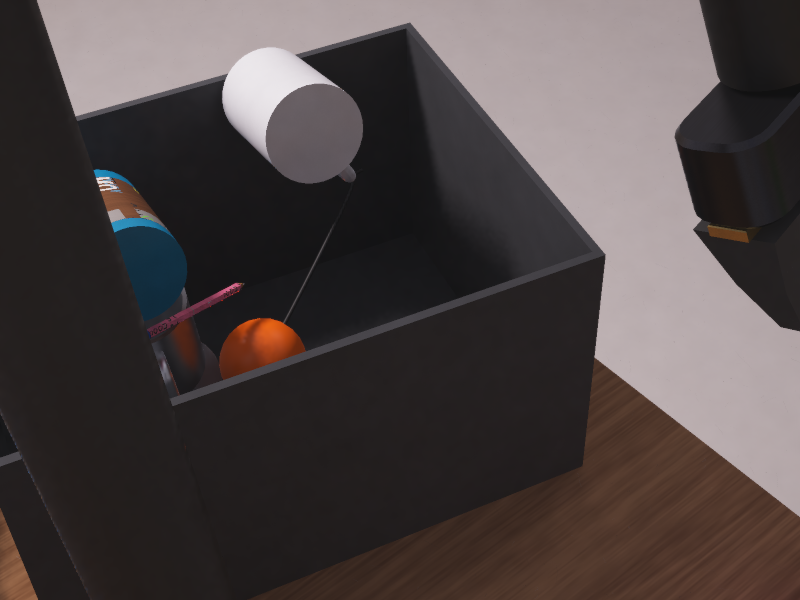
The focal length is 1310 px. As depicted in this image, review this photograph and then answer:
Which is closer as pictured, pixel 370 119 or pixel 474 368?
pixel 474 368

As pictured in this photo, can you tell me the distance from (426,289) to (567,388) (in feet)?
0.80

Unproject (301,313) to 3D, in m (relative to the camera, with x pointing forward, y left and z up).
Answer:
(1.120, 0.084, -0.012)

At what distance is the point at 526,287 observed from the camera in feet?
2.73

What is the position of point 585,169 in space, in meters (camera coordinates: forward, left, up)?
(2.241, -0.316, 0.222)

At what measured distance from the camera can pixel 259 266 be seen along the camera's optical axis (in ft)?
3.72

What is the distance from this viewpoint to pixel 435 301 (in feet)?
3.69

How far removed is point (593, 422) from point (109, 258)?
0.61m

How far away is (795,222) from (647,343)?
4.674 ft

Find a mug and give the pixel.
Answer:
[293, 116]

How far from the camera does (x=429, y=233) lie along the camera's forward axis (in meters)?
1.14

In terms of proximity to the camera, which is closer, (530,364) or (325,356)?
(325,356)

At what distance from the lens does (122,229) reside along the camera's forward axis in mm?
836

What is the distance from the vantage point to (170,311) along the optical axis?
3.238 feet

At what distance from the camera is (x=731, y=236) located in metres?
0.55

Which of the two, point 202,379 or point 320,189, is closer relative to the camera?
point 202,379

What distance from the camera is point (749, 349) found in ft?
6.36

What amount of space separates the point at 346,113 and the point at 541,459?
0.29 metres
